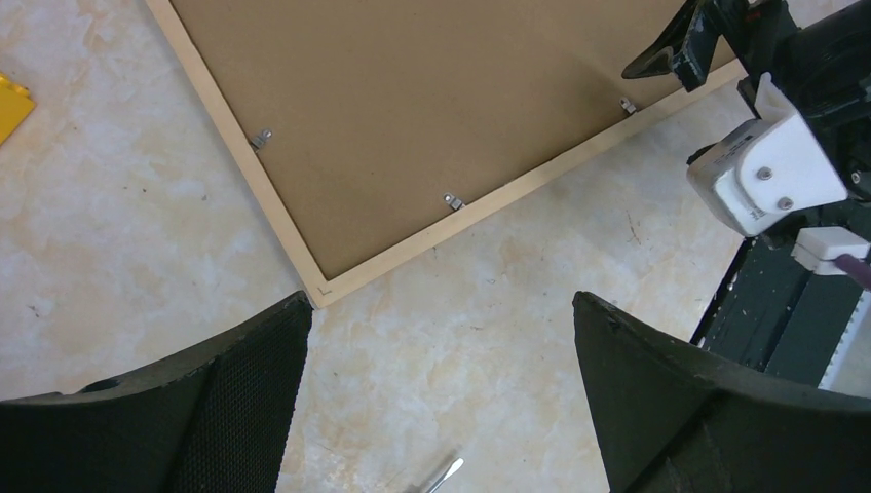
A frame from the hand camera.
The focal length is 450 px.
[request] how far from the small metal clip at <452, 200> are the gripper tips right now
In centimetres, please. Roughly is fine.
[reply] 21
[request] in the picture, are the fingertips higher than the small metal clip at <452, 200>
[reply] no
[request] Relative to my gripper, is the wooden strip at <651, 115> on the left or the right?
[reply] right
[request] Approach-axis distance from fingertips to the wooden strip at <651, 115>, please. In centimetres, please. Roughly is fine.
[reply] 25
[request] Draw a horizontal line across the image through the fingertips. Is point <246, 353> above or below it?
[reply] below
